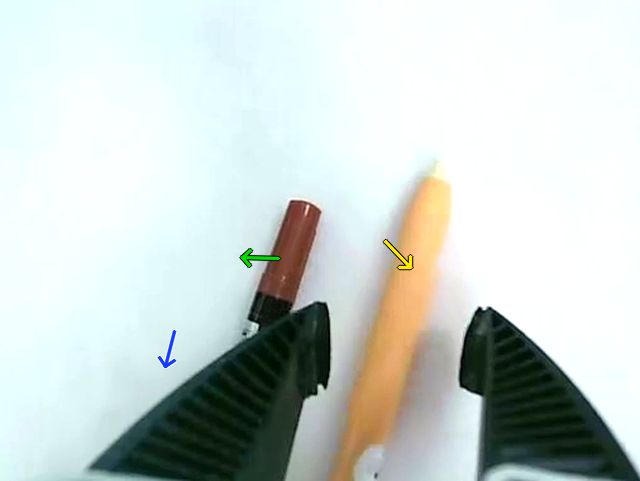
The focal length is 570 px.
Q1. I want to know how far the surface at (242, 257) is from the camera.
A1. 168 millimeters

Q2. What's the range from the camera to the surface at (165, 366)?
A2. 168 millimeters

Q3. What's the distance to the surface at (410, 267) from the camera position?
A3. 149 millimeters

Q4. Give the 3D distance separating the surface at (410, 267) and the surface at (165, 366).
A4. 76 millimeters

